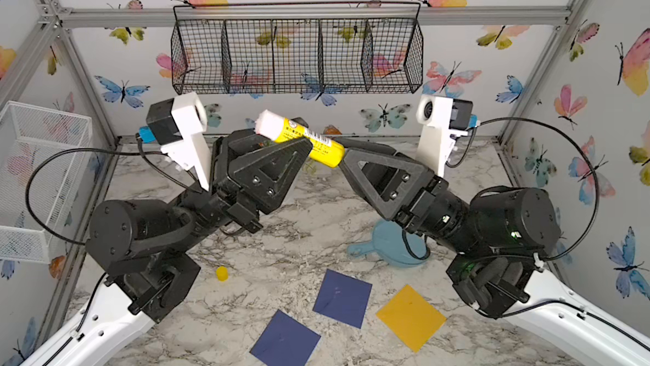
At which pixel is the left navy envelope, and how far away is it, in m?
(285, 344), 0.868 m
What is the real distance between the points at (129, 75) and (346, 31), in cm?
58.2
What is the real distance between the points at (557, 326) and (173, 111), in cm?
45.1
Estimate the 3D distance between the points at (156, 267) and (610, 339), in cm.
47.4
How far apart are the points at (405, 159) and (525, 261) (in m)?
0.168
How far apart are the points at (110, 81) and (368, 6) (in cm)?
69.8
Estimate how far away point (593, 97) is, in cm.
93.1
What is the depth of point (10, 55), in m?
0.841
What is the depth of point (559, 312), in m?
0.443
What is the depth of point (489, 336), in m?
0.874
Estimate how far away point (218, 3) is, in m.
0.950
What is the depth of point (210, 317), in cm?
89.6
